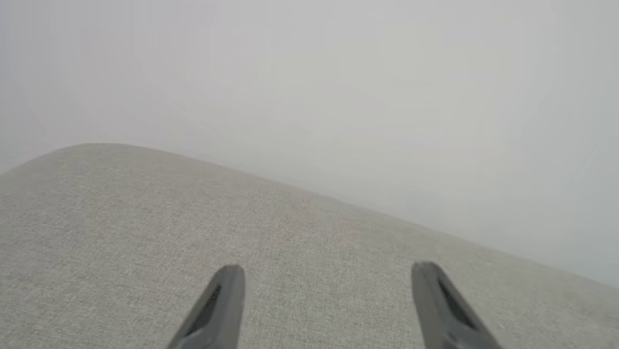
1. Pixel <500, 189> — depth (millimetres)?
~614mm.
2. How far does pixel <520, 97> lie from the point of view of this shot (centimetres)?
~55.9cm.
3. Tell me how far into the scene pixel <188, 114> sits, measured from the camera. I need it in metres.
~0.616m.
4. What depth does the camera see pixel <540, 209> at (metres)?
~0.620m.
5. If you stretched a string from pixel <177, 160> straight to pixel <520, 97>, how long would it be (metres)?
~0.444m.
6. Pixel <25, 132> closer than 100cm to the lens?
Yes.
